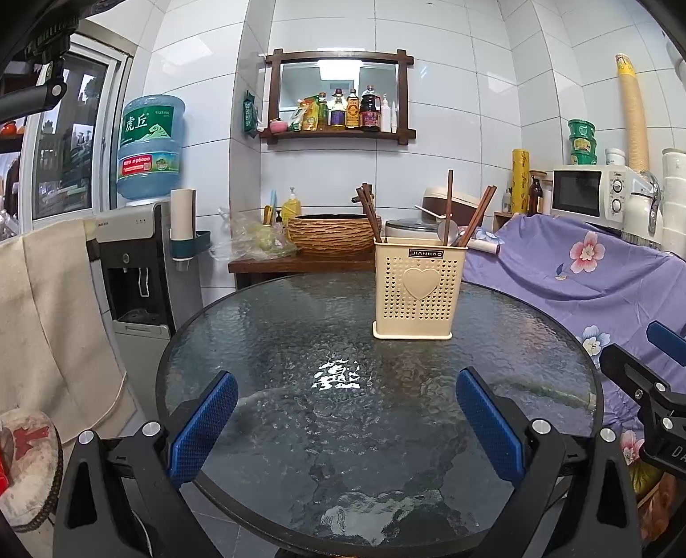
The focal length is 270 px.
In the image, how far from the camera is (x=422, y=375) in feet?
1.107

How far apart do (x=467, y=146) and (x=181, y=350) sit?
60.73 inches

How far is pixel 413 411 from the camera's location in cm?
27.2

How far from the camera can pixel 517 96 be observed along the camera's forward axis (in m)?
1.139

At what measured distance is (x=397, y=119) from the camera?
1210 mm

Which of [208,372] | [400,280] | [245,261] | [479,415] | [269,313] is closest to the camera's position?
[479,415]

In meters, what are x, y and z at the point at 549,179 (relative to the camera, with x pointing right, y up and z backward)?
(0.995, 0.501, -0.984)

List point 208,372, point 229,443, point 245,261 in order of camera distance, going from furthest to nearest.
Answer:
point 245,261
point 208,372
point 229,443

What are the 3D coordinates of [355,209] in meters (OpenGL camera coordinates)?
(0.063, 0.354, -1.365)

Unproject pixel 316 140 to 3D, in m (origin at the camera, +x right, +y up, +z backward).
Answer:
(-0.135, 0.706, -1.264)

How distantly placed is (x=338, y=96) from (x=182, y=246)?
100.0 centimetres

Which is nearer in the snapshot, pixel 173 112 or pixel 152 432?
pixel 152 432

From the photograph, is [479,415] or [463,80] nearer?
[479,415]

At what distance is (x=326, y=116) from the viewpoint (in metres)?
1.166

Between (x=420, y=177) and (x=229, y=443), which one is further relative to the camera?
(x=420, y=177)

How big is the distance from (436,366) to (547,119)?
58.34 inches

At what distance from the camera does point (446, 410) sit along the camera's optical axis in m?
0.268

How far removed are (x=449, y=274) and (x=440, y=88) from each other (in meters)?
1.351

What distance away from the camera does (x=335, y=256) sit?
39.98 inches

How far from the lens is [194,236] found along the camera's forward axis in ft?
2.674

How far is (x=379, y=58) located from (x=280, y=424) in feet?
5.158

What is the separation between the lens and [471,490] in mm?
162

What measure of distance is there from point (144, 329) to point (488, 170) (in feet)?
5.898
